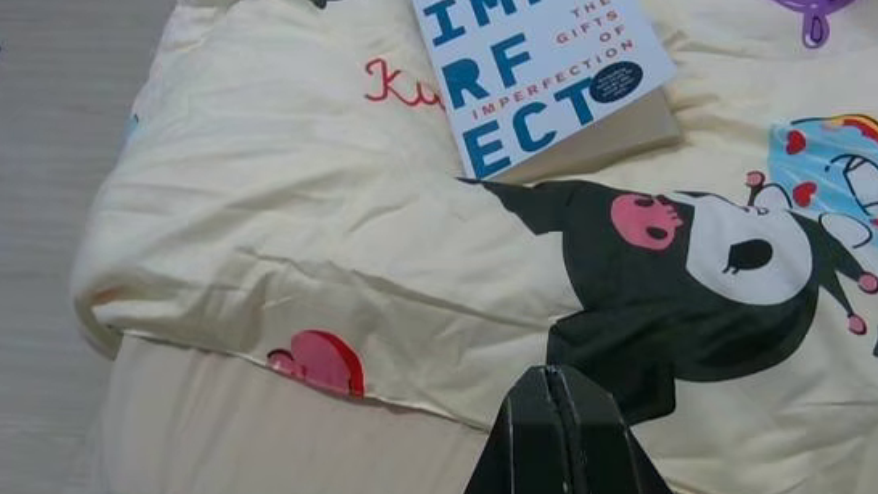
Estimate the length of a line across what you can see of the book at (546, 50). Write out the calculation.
Physical size ≈ 14.1 cm
Edges: (439, 85), (646, 19)
Apparent size = √((646 − 439)² + (85 − 19)²) = 217 px
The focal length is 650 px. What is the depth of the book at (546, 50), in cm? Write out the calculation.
Distance = focal length × physical size / apparent size = 650 × 14.1 / 217 = 42.2 cm
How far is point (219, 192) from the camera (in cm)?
38.8
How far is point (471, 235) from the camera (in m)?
0.35
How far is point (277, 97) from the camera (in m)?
0.42
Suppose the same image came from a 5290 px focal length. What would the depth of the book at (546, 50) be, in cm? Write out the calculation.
Distance = focal length × physical size / apparent size = 5290 × 14.1 / 217 = 343.7 cm
